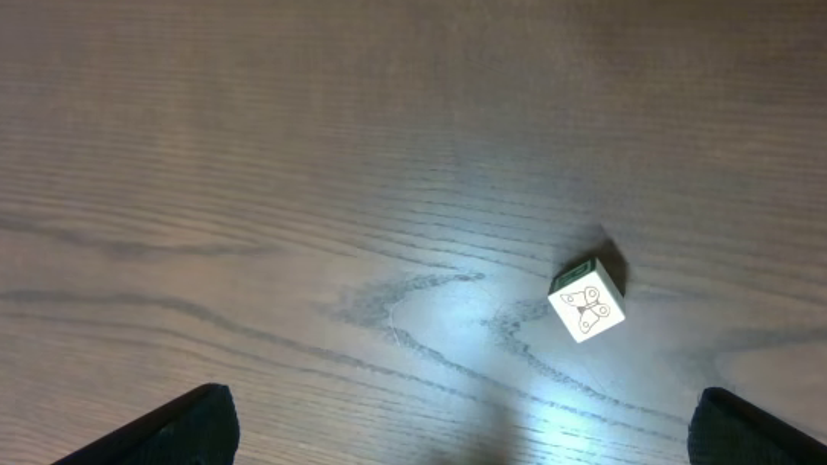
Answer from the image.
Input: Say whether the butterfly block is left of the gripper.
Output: nope
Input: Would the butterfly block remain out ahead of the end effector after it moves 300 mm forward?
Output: nope
